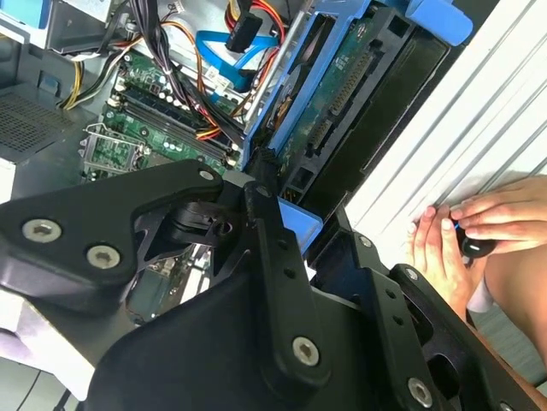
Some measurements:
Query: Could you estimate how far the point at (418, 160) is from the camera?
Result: Around 441 mm.
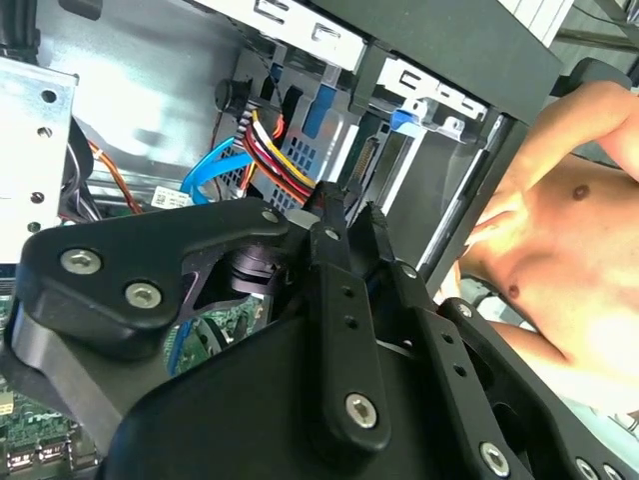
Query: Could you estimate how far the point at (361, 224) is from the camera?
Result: Around 152 mm.
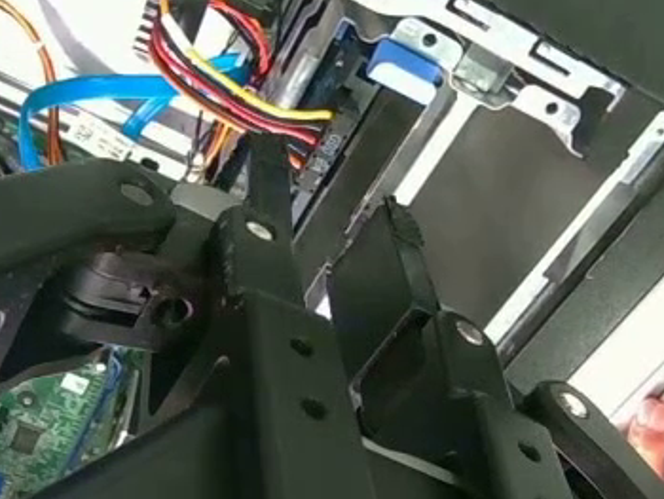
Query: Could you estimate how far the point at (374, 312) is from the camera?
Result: Around 134 mm.
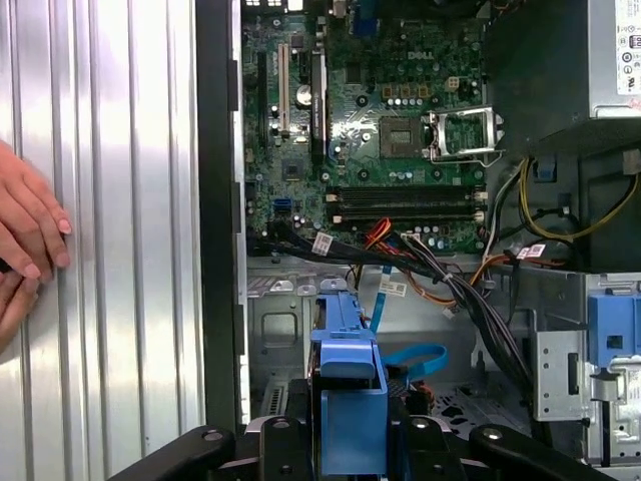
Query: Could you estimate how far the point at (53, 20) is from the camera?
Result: Around 406 mm.
